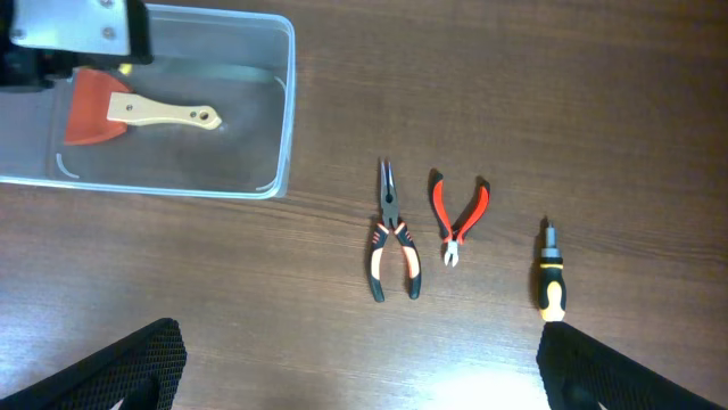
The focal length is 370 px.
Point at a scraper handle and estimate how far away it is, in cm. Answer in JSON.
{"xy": [134, 109], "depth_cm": 43.4}
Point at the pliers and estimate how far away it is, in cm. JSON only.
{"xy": [393, 222], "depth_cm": 44.3}
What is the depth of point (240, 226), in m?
0.446
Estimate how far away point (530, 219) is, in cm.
45.9
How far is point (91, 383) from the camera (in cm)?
6.4
